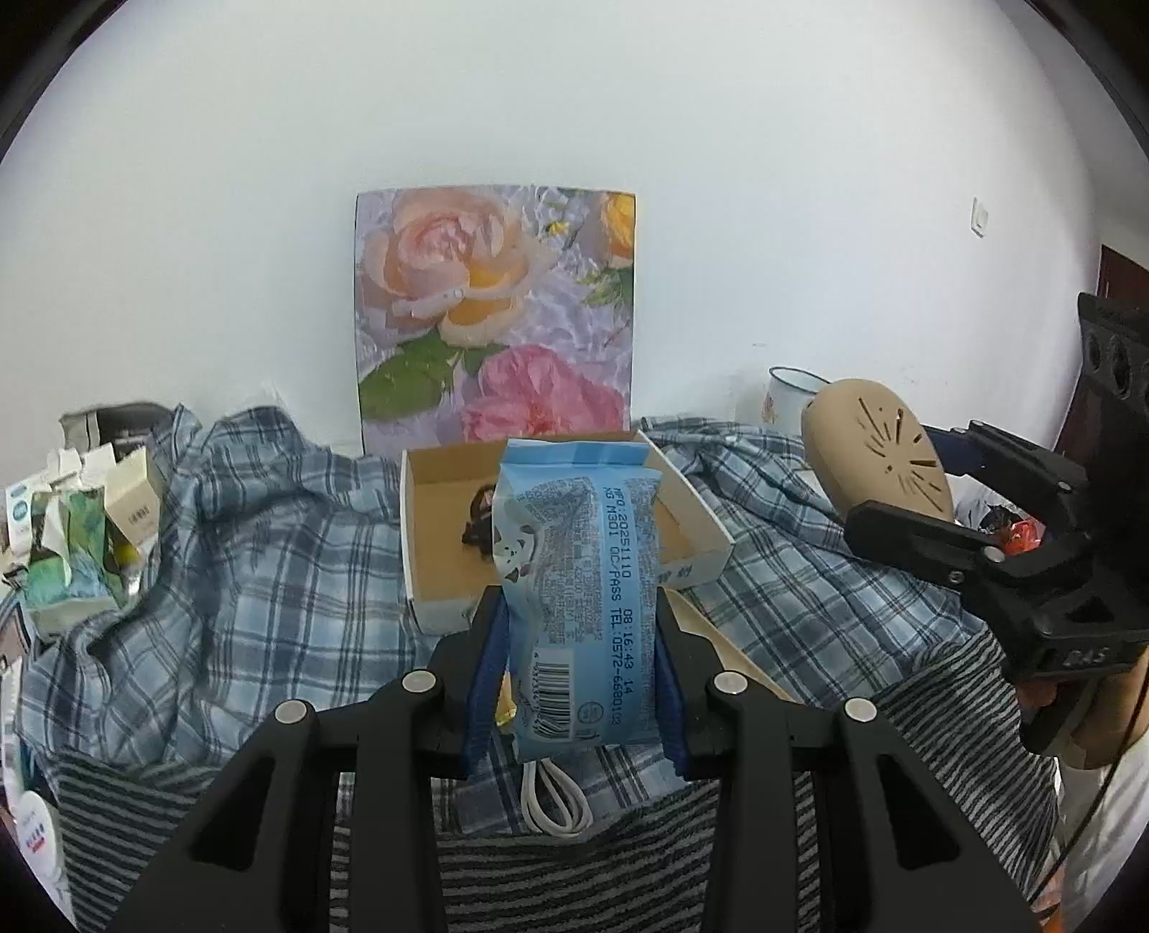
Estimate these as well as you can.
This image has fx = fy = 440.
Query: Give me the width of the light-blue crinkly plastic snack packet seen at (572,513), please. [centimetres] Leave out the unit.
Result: 3.4
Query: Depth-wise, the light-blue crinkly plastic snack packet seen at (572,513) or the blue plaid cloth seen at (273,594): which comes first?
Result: light-blue crinkly plastic snack packet
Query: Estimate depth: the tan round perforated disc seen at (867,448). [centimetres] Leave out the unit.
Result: 12.7
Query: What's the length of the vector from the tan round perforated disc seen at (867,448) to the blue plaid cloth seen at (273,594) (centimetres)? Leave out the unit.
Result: 35.7
